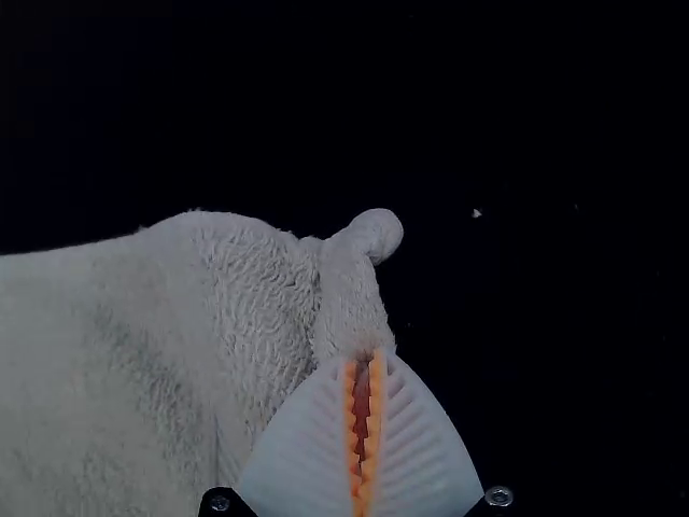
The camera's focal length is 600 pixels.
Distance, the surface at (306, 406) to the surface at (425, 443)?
2.4 cm

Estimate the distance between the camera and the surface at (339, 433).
10.7 cm

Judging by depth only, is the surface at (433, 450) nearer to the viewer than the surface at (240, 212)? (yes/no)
Yes

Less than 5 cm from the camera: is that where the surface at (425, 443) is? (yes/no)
No

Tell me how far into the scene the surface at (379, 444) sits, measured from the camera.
10.4 cm

